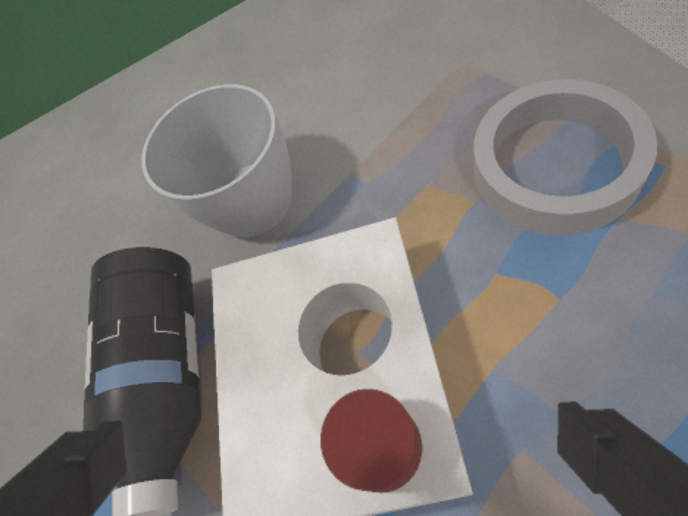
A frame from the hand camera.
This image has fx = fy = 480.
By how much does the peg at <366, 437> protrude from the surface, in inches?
Approx. 1.2 inches
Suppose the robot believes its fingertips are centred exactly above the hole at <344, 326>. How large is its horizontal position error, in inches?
Approx. 2.8 inches
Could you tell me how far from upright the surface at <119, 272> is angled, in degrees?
Approx. 82°
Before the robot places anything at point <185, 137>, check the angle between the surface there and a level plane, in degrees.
Approx. 83°
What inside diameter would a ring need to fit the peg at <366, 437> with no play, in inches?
Approx. 1.5 inches
